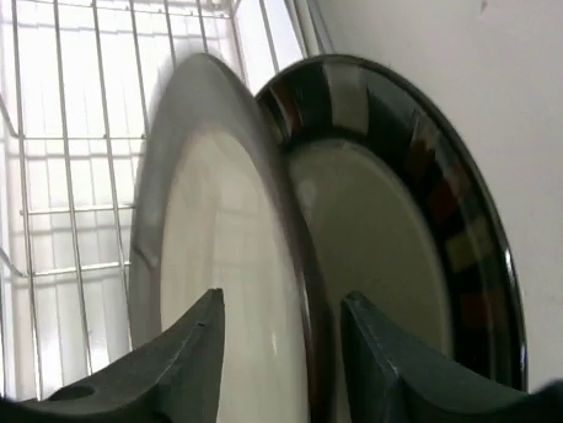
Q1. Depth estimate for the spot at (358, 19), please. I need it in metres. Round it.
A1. Around 0.49 m.

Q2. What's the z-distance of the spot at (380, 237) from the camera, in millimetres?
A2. Around 180 mm.

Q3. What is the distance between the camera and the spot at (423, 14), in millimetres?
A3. Around 410 mm.

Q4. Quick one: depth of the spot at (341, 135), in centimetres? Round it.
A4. Around 19 cm.

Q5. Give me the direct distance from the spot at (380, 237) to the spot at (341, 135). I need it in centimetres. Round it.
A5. Around 4 cm.

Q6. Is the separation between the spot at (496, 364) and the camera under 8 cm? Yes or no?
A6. No.

